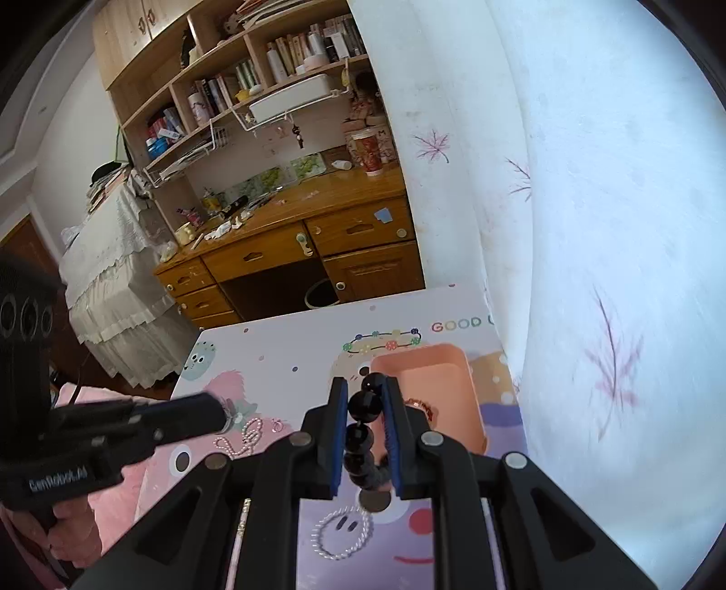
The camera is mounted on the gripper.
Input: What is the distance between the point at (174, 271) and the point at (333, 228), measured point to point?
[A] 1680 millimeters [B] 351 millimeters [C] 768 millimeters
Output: [C] 768 millimeters
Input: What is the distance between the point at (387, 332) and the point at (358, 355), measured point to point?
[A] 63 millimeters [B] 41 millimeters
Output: [A] 63 millimeters
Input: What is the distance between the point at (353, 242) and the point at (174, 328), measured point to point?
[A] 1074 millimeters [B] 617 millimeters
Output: [A] 1074 millimeters
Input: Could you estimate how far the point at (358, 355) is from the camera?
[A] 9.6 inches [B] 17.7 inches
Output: [B] 17.7 inches
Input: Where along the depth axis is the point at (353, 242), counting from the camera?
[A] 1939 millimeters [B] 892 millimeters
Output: [B] 892 millimeters
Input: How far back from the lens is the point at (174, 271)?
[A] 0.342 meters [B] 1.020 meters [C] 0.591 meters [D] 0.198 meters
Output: [B] 1.020 meters
